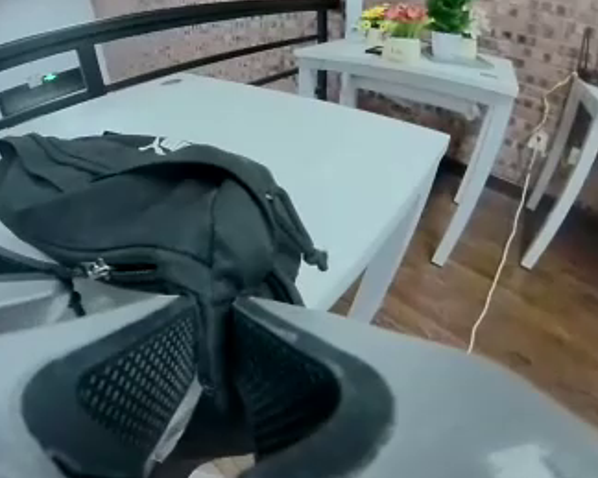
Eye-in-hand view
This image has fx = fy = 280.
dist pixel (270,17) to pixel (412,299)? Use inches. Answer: 81.5 inches
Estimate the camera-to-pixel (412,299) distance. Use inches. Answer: 43.6 inches
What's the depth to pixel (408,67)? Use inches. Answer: 30.8 inches
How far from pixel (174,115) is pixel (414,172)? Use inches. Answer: 16.9 inches
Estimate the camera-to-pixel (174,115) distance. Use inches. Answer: 18.2 inches
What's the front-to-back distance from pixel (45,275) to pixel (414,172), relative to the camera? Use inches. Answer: 8.4 inches
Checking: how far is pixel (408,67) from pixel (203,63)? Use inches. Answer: 30.5 inches
